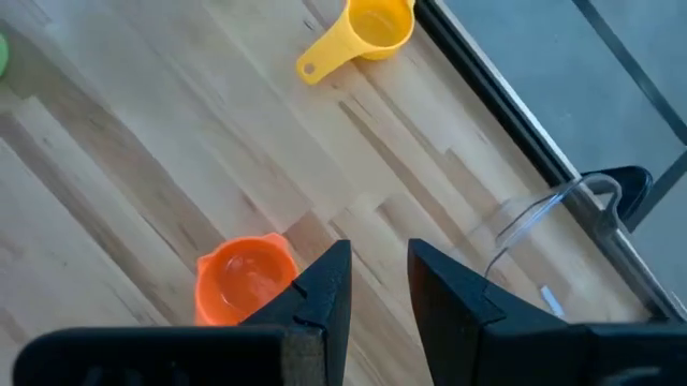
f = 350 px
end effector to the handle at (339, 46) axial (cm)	27.8
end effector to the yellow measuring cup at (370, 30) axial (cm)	33.0
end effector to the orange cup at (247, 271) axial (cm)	19.8
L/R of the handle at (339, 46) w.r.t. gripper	left
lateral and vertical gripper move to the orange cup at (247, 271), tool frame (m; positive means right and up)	(-0.112, -0.137)
